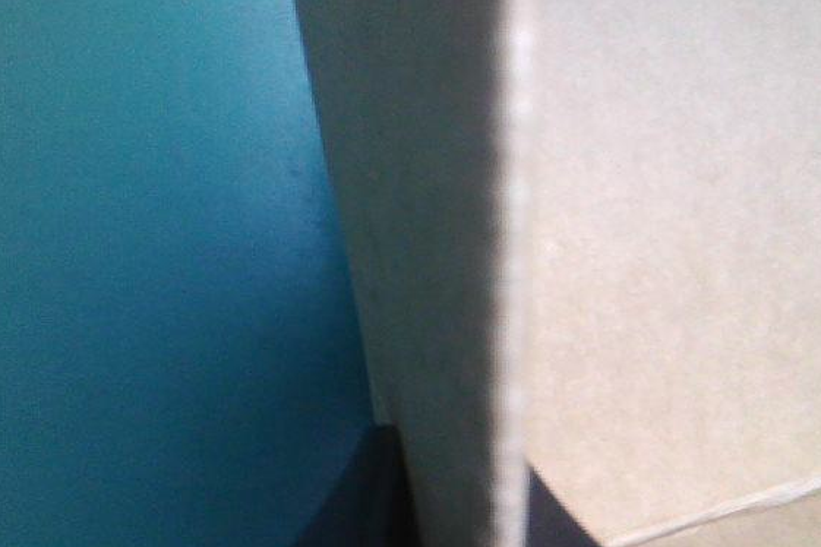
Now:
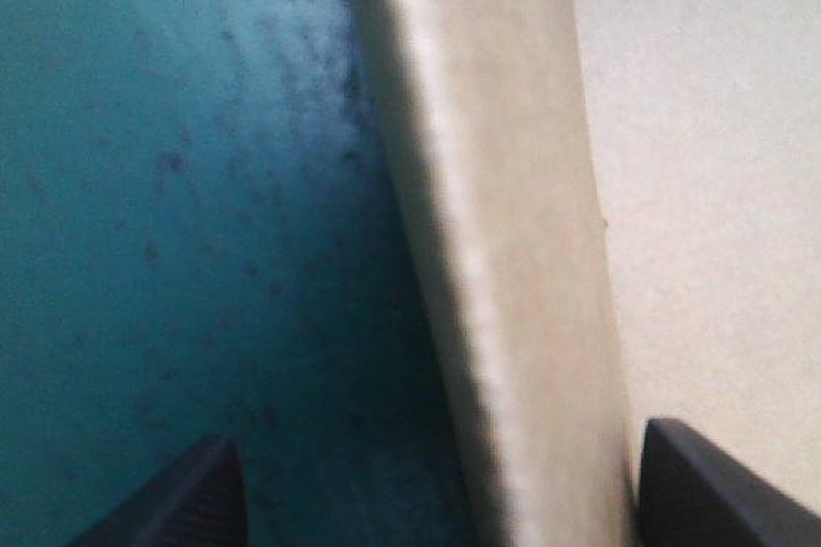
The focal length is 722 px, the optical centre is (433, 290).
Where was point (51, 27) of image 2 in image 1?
out of view
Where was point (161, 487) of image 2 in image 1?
on the gripper
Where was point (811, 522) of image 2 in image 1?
on the gripper
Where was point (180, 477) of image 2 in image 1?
on the gripper
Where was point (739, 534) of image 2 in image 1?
on the gripper
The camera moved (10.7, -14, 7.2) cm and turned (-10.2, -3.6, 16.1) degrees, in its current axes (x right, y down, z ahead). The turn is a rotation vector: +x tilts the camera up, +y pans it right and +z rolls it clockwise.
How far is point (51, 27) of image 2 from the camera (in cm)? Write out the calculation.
Match in image 1: out of view, so can't triangulate
Depth ≈ 13.8 cm
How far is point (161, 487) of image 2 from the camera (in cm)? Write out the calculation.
Match in image 1: it moves with the camera, so can't triangulate
Depth ≈ 9.7 cm
